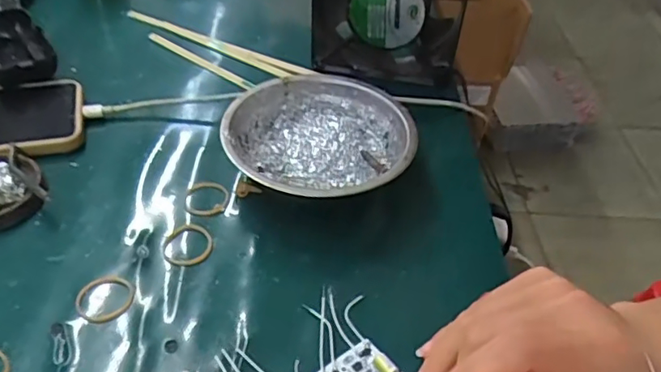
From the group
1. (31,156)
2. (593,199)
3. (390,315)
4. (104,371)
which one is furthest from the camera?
(593,199)

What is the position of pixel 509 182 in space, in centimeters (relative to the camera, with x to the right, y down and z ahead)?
(45.2, -0.7, 144.0)

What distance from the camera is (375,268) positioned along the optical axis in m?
0.344

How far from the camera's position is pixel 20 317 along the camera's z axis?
12.03 inches

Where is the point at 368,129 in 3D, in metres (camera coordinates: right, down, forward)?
(0.028, -0.042, 0.417)

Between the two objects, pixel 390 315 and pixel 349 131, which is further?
pixel 349 131

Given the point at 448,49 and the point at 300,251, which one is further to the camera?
the point at 448,49

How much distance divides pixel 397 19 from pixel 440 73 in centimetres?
6.0

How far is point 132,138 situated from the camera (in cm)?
43.0

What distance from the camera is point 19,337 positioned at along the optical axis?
11.64 inches

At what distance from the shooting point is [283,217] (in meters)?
0.366

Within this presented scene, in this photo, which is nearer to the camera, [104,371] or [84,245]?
[104,371]

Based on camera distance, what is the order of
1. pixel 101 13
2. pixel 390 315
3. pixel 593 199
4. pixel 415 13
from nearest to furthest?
1. pixel 390 315
2. pixel 415 13
3. pixel 101 13
4. pixel 593 199

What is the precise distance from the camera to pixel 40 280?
32.4cm

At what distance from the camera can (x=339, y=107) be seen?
0.426m

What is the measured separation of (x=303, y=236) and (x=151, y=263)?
0.313 ft

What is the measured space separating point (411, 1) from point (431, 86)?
0.251 ft

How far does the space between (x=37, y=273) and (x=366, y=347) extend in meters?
0.199

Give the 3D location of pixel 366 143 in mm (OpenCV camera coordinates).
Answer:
(26, -30, 403)

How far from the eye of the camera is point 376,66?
494 mm

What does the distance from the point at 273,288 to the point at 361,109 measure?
0.525ft

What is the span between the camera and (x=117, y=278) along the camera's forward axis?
0.326 metres

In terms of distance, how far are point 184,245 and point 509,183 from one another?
4.004ft
